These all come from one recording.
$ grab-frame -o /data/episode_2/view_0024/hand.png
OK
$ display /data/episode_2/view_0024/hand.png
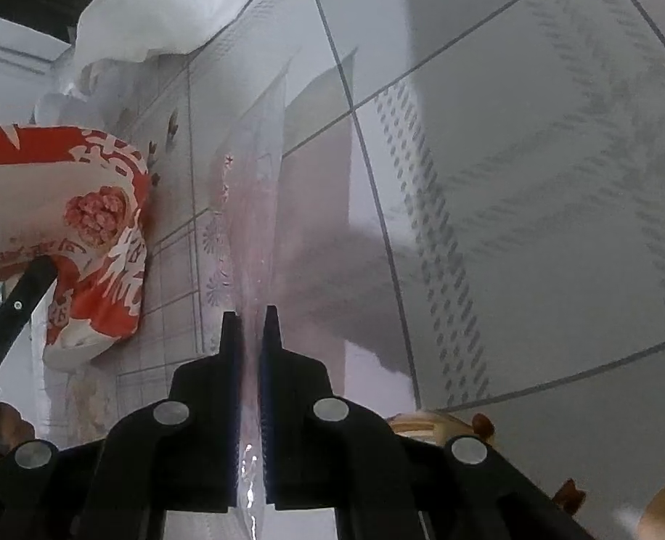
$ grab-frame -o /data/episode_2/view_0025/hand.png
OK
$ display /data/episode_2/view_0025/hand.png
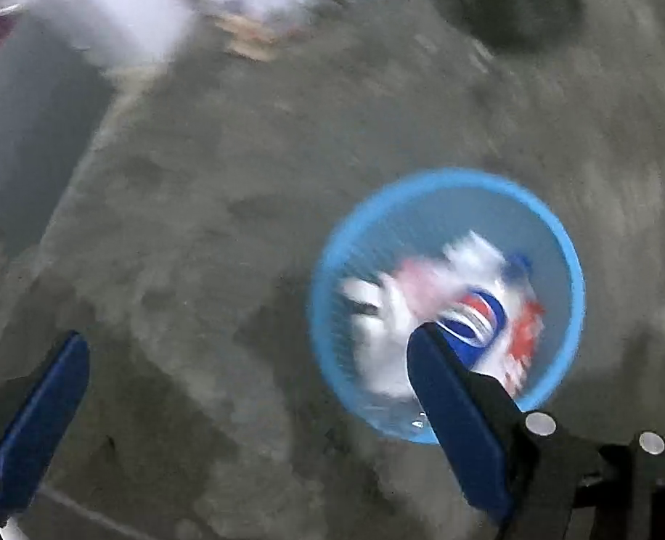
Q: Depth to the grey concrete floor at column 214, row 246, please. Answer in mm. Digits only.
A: 777
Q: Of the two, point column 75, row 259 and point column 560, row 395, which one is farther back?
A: point column 75, row 259
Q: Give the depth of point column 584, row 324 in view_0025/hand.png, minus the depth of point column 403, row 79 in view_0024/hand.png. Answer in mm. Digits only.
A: 380
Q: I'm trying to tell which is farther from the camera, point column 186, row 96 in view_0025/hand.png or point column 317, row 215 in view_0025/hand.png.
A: point column 186, row 96 in view_0025/hand.png
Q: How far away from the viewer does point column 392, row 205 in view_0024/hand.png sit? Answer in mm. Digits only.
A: 130
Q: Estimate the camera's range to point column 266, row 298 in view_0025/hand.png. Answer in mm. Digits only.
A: 697
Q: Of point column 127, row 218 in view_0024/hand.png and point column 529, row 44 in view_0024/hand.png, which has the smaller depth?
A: point column 529, row 44 in view_0024/hand.png
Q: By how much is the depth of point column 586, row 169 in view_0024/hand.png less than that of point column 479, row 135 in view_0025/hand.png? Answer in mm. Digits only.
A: 573
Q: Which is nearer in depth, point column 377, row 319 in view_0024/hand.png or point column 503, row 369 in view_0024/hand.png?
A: point column 503, row 369 in view_0024/hand.png
